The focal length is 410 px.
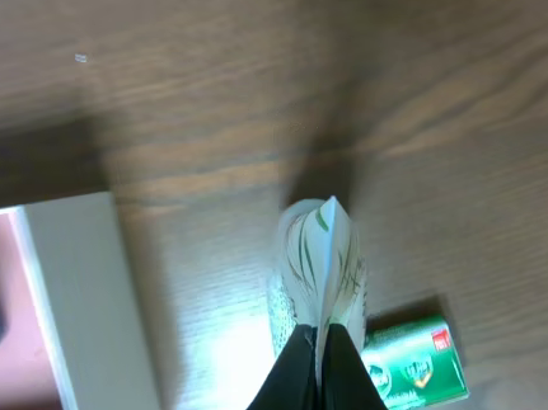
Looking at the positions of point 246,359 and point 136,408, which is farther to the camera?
point 246,359

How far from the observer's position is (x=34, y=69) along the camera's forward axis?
30.3 cm

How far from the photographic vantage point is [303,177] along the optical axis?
0.955ft

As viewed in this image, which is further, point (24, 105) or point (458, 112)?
point (24, 105)

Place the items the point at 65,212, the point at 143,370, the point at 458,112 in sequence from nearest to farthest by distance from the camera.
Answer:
the point at 65,212 < the point at 458,112 < the point at 143,370

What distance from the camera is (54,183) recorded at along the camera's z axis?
1.021 feet

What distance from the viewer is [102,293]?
27.2cm

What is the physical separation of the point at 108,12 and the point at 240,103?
4.29 inches

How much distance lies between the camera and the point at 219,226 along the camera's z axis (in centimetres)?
30.2

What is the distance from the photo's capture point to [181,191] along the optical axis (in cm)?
30.2

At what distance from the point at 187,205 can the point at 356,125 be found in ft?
0.43

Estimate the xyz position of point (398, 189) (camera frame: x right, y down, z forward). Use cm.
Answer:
(8.8, -1.1, 28.4)

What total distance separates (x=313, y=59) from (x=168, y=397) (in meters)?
0.27

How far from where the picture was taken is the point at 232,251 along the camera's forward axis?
0.30 m

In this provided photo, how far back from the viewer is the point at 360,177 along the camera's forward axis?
0.29 metres

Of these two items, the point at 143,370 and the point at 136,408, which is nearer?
the point at 136,408

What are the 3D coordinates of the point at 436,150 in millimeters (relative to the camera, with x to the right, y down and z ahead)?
(114, -38, 279)

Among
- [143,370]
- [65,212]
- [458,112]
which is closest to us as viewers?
[65,212]

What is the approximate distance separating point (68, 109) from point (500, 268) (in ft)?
1.08

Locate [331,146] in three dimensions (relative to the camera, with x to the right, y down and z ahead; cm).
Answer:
(4.1, -4.1, 28.6)

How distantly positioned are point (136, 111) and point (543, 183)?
29.1cm

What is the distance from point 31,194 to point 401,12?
0.29 metres

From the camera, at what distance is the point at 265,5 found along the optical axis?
28.1 cm
